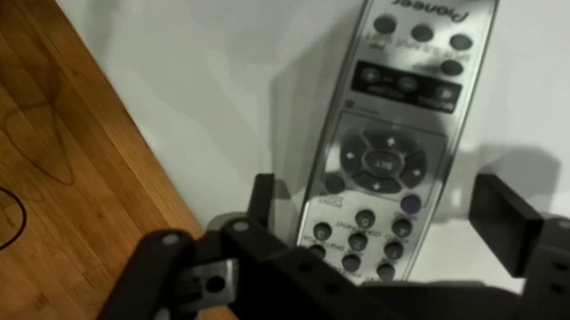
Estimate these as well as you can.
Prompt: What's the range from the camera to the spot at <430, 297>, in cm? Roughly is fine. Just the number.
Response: 9

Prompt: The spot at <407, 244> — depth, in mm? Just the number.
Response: 142

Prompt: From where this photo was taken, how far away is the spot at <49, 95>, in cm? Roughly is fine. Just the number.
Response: 76

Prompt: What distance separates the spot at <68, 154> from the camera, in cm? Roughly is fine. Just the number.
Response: 80

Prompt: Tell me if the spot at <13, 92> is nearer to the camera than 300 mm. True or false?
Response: false

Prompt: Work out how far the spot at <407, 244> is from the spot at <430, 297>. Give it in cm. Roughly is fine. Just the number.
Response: 5

